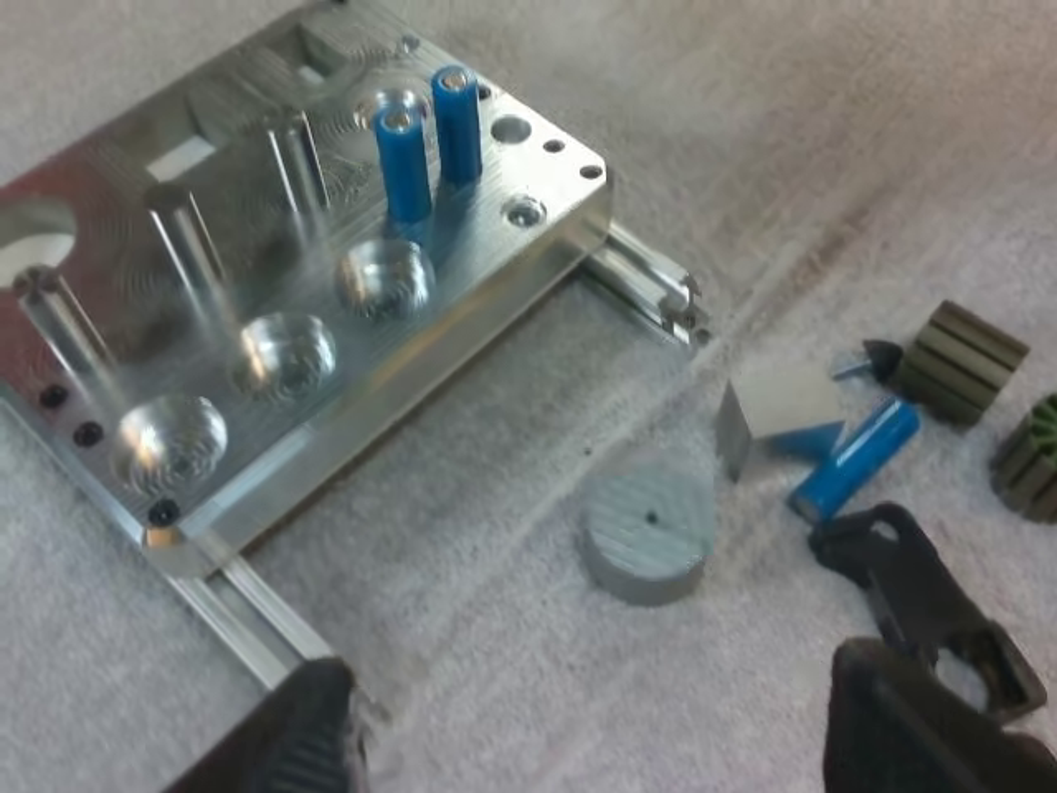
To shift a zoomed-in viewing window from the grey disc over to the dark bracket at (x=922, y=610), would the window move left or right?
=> right
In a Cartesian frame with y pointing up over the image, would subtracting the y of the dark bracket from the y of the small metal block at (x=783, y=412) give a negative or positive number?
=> positive
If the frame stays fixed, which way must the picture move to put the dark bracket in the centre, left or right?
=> left
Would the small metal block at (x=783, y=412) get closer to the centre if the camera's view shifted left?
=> no
